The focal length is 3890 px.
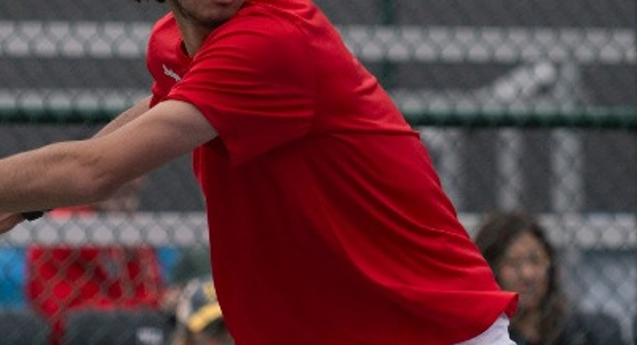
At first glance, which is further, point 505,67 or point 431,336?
point 505,67

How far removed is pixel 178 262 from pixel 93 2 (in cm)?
712

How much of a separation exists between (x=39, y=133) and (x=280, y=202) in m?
12.1

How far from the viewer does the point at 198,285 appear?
37.5ft

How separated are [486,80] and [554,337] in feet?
34.1

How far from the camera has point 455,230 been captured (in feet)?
25.0

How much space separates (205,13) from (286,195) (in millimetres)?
374

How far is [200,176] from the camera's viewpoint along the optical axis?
24.7 ft

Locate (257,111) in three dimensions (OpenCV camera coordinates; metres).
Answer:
(-0.11, -0.11, 6.92)

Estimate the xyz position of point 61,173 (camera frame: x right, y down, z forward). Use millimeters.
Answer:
(-446, 1, 6751)

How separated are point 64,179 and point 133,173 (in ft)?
0.40

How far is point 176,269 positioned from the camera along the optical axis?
14.4 meters

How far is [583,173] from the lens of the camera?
2048 centimetres

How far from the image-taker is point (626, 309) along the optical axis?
43.9 feet

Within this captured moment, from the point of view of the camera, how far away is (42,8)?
68.5ft

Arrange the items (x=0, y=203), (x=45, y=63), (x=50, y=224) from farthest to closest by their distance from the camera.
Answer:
1. (x=45, y=63)
2. (x=50, y=224)
3. (x=0, y=203)

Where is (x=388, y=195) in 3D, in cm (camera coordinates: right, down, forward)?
(13, 4, 740)

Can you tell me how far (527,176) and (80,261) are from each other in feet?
21.2

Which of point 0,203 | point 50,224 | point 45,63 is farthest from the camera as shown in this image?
point 45,63

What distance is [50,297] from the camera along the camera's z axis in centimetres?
1346

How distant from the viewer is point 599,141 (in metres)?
21.3

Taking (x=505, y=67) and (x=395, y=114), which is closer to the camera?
(x=395, y=114)

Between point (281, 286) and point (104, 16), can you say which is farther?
point (104, 16)
